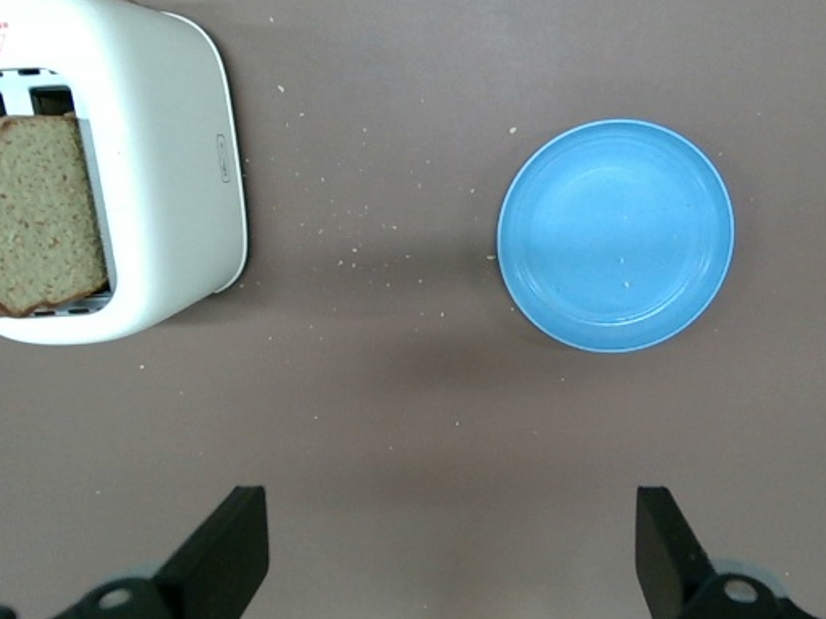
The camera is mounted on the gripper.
From the blue plate at pixel (615,218), the spot where the toaster at pixel (59,49) is lies, in the camera's frame, 35.5 centimeters left, 8.6 centimeters up and 18.0 centimeters back.
In this shot, the vertical image direction of the bread slice with respect to the toaster is down.
Moving the blue plate at pixel (615,218) over to the bread slice requires a horizontal shift in the frame to the left.
the depth move for the blue plate at pixel (615,218) to reach the bread slice, relative to the camera, is closer
